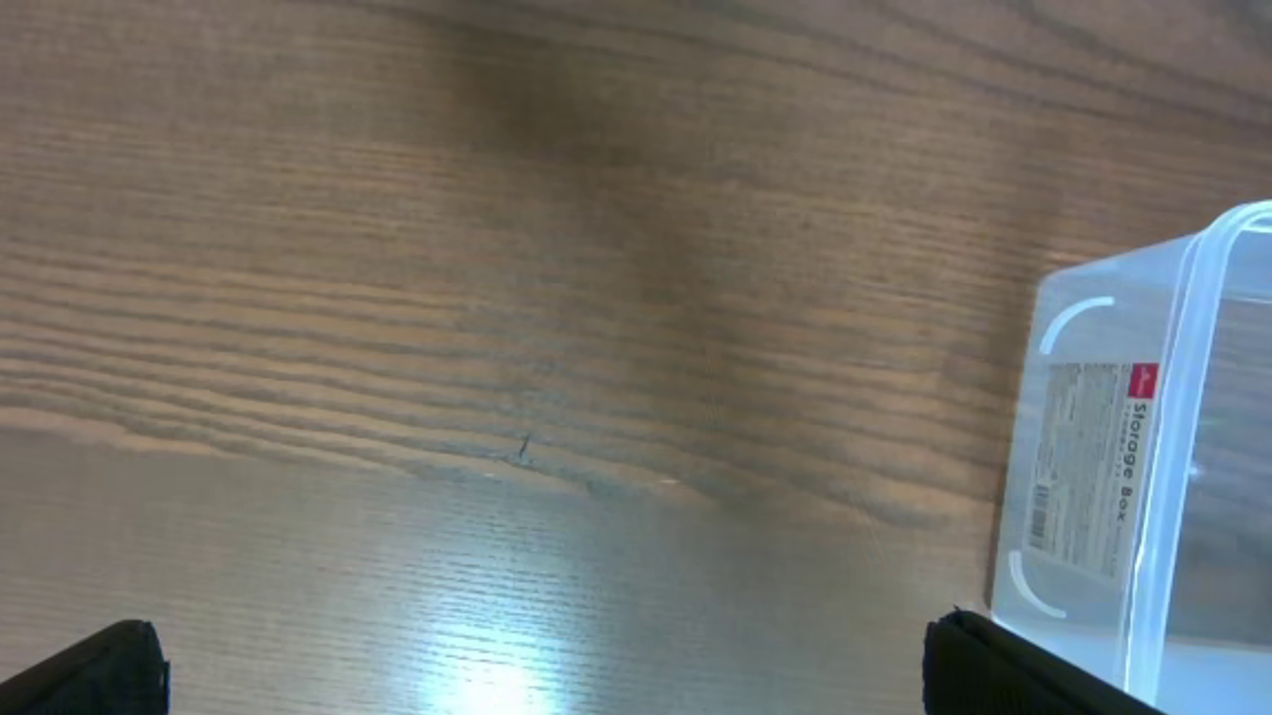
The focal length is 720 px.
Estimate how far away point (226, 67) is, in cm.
30.8
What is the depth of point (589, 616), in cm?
32.4
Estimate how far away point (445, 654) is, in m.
0.324
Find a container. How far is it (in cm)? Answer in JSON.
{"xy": [1131, 578], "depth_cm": 22.7}
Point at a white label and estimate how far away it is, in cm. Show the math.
Position in the image: (1082, 516)
Edges: (1074, 567), (1106, 364)
Size in pixels = √((1106 - 1074)² + (567 - 364)²) = 206 px
Real size ≈ 7.5 cm
Depth = focal length · real size / size in pixels = 720 · 7.5 / 206 = 26.2 cm
